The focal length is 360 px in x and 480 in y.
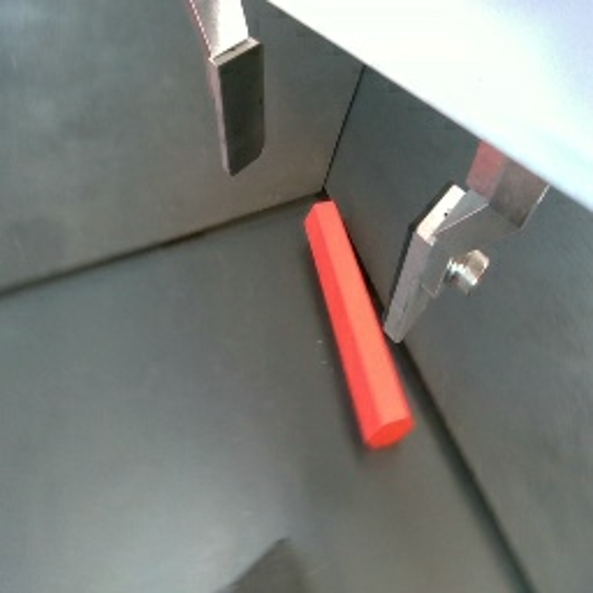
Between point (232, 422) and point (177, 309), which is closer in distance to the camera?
point (232, 422)

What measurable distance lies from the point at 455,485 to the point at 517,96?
0.21 metres

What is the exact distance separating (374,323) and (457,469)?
88 mm

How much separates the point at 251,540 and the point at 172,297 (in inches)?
5.90

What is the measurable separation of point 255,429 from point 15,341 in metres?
0.19

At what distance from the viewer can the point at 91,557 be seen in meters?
0.20

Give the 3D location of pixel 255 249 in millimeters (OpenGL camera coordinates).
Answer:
(-29, 33, -316)

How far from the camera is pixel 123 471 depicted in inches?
8.81

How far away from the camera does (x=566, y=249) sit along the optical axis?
0.21 meters

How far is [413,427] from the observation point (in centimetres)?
24.4

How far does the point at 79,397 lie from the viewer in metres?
0.24

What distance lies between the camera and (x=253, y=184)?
0.32 meters

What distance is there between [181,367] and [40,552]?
0.362 ft

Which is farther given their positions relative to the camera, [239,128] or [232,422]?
[232,422]

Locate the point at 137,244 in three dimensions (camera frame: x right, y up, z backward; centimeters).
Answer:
(-12.6, 3.4, -30.1)

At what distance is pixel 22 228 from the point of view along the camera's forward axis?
276 mm

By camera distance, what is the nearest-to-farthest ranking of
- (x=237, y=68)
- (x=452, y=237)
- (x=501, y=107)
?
(x=501, y=107) → (x=452, y=237) → (x=237, y=68)

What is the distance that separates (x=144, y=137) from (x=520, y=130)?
0.29 metres

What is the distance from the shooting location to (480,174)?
9.3cm

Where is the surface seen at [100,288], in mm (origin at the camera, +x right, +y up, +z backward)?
(-152, 6, -290)

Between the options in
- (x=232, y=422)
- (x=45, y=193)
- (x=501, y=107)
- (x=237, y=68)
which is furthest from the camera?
(x=45, y=193)

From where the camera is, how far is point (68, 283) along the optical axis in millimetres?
290
